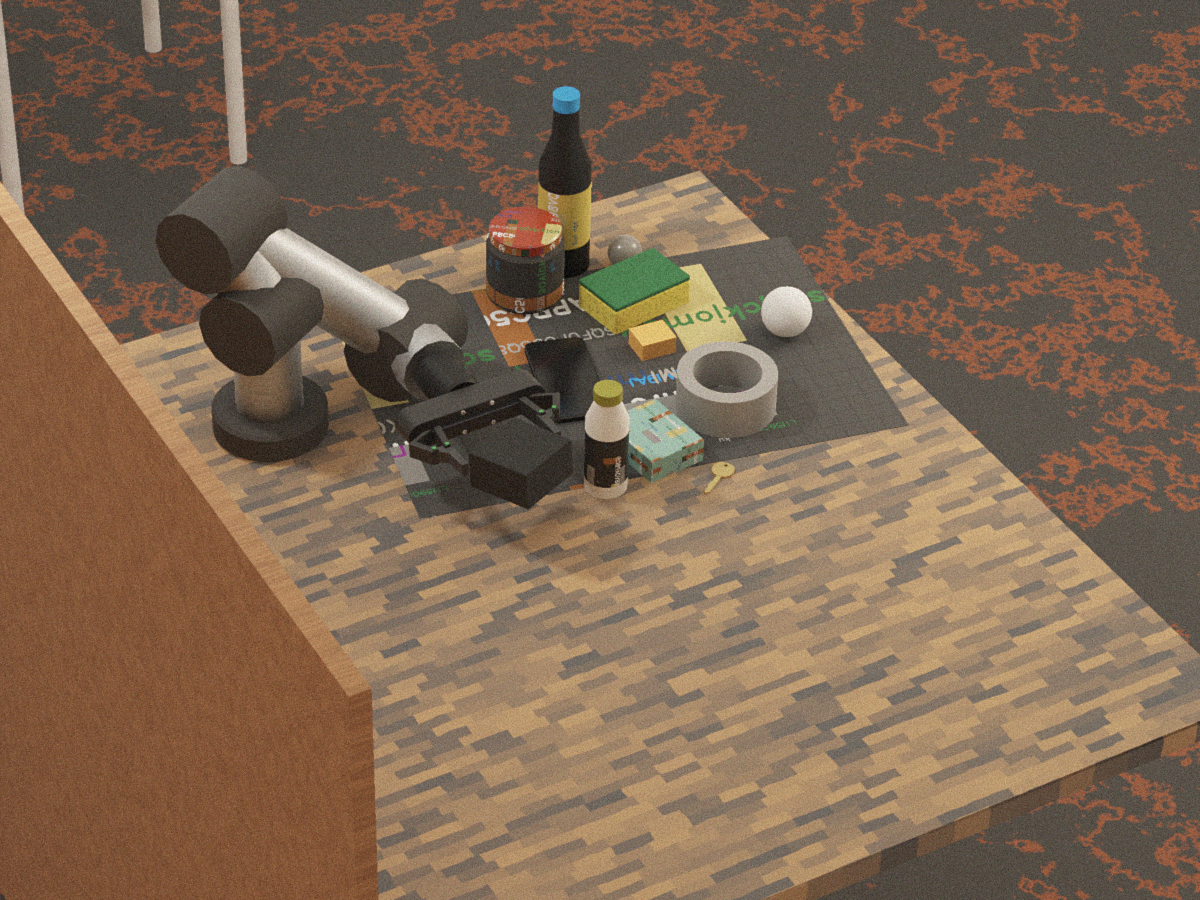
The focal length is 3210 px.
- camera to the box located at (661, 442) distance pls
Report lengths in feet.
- Roughly 11.2 feet from the viewpoint.
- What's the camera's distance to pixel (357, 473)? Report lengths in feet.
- Approximately 11.2 feet.
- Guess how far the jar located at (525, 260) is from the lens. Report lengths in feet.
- Its depth is about 11.8 feet.
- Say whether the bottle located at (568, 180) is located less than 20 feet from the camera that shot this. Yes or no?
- yes
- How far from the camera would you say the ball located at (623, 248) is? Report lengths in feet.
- Looks like 12.1 feet.
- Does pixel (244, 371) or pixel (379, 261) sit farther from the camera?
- Pixel (379, 261) is further away.
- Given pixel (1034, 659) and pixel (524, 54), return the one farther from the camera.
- That's pixel (524, 54).
